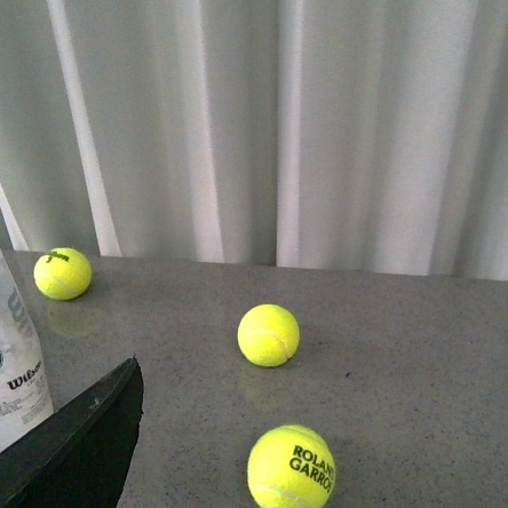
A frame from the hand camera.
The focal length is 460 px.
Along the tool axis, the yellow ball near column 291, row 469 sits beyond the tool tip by 137 mm.
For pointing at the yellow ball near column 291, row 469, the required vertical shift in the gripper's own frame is down.
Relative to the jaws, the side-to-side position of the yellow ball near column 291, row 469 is 6 mm left.
